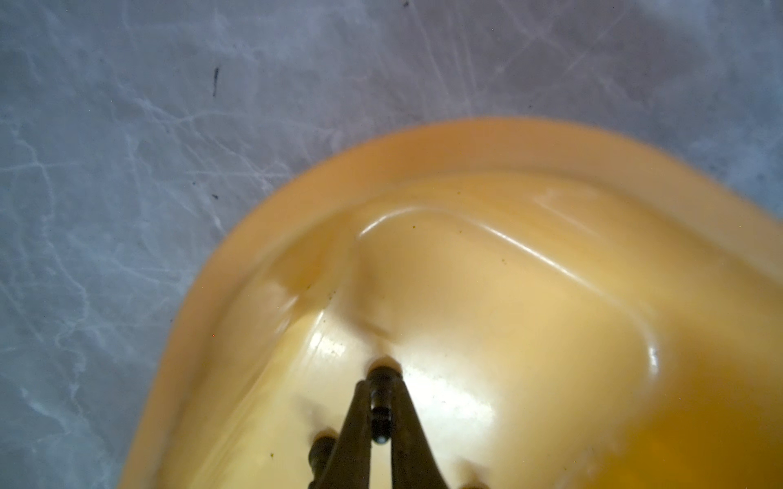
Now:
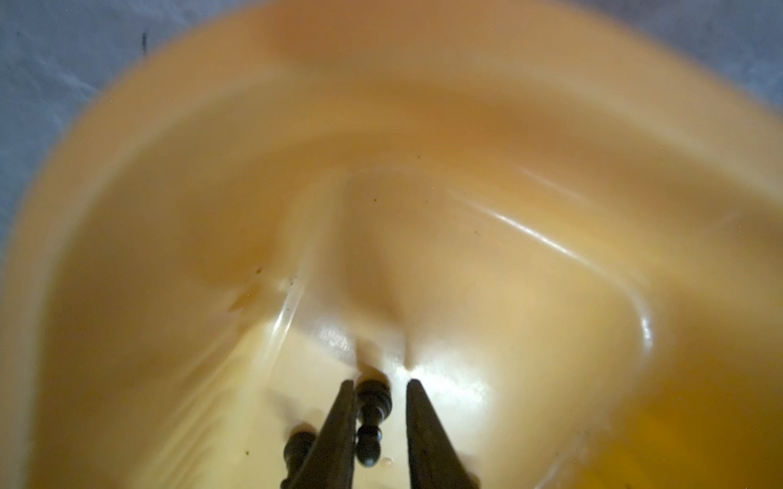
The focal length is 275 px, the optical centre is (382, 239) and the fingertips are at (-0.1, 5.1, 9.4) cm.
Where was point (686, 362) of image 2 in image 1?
[690, 389]
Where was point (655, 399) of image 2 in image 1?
[659, 422]
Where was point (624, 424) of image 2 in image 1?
[629, 444]
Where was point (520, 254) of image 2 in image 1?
[541, 282]
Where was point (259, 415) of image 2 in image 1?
[286, 419]
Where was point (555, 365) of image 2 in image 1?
[567, 385]
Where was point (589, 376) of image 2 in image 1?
[598, 397]
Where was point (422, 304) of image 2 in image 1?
[448, 321]
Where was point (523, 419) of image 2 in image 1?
[535, 434]
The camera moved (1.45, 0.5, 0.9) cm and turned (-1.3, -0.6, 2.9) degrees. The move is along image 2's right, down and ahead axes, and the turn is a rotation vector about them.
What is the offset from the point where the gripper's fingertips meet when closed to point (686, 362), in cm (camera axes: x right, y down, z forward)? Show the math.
In image 1: (690, 389)
Lens distortion: small
Corrected for the turn = (690, 389) rotated by (1.3, 0.6, -2.9) degrees = (700, 367)
Parallax in x = 700 - 686 = 14 px
Pixels from centre = 700 - 382 = 318 px
Depth = (focal length · move right - pixels from centre · move ahead) / parallax = (275 · 1.45 - 318 · 0.9) / 14 = (398.75 - 286.2) / 14 = 112.55 / 14 = 8.0 cm
Right of the camera ≈ 8.9 cm
Down from the camera ≈ 3.4 cm
From the fingertips = (right, down, depth) - fingertips = (8.9, 3.4, 8.0) - (-0.1, 5.1, 9.4) = (9.0, -1.7, -1.4) cm
If I closed now, would that point be between the fingertips? no
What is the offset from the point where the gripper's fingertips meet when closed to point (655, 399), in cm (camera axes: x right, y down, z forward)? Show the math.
In image 1: (659, 422)
Lens distortion: small
Corrected for the turn = (659, 422) rotated by (1.3, 0.6, -2.9) degrees = (670, 401)
Parallax in x = 670 - 655 = 15 px
Pixels from centre = 670 - 382 = 288 px
Depth = (focal length · move right - pixels from centre · move ahead) / parallax = (275 · 1.45 - 288 · 0.9) / 15 = (398.75 - 259.2) / 15 = 139.55 / 15 = 9.3 cm
Right of the camera ≈ 9.3 cm
Down from the camera ≈ 5.1 cm
From the fingertips = (right, down, depth) - fingertips = (9.3, 5.1, 9.3) - (-0.1, 5.1, 9.4) = (9.4, 0.0, -0.1) cm
If I closed now, would that point be between the fingertips? no
